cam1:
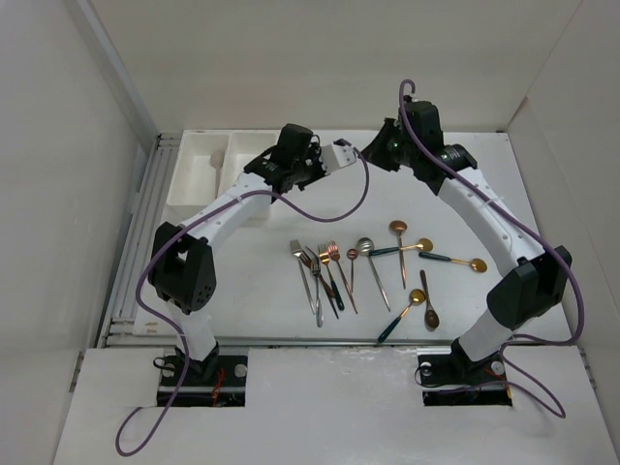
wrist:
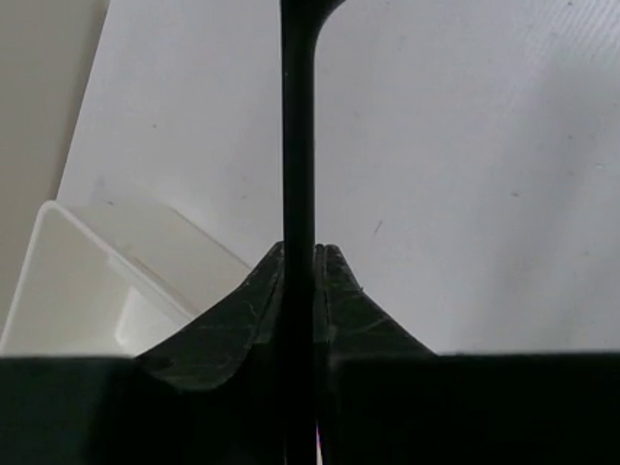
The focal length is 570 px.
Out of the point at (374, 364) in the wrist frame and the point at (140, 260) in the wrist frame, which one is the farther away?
the point at (140, 260) in the wrist frame

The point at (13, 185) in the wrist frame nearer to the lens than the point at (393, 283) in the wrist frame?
no

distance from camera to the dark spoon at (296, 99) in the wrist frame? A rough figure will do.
about 96 mm

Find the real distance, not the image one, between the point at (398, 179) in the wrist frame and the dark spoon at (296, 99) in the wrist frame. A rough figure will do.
about 232 mm

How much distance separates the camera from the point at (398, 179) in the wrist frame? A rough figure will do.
about 322 mm

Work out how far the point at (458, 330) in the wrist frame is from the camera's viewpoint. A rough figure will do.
about 317 mm

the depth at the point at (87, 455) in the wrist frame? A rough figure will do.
about 33 mm

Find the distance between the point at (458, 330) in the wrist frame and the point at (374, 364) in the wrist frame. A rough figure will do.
about 297 mm

